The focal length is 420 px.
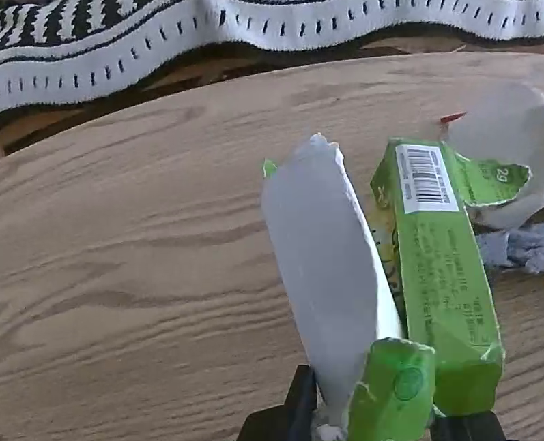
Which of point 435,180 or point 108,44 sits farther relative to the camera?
point 108,44

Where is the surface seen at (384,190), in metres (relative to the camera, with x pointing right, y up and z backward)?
(0.038, 0.011, -0.140)

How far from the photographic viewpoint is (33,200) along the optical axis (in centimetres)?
29.4

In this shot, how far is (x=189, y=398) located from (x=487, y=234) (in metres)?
0.15

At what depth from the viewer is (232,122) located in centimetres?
31.0

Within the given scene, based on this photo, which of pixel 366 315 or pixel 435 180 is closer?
pixel 366 315

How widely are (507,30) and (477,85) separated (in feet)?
2.01

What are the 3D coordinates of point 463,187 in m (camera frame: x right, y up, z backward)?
(0.066, 0.013, -0.135)

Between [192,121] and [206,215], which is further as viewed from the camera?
[192,121]

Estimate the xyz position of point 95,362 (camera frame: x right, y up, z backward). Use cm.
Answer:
(-9.1, -6.6, -18.8)

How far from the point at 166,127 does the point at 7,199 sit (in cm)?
15.0

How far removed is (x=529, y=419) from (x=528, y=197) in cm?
9.8

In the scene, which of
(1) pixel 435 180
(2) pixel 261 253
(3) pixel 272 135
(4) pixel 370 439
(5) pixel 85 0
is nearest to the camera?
(4) pixel 370 439

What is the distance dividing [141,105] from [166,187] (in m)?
0.13

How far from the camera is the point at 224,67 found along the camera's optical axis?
0.76 m

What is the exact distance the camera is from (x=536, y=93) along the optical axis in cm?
15.3

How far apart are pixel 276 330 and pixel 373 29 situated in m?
0.72

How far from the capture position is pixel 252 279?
0.21 m

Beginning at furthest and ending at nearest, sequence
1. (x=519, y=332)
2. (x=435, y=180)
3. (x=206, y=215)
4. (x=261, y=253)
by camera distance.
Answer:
1. (x=206, y=215)
2. (x=261, y=253)
3. (x=519, y=332)
4. (x=435, y=180)

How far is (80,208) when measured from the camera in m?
0.27

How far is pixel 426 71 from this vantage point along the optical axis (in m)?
0.34

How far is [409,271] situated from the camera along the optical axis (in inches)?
4.07

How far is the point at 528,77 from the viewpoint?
323 millimetres
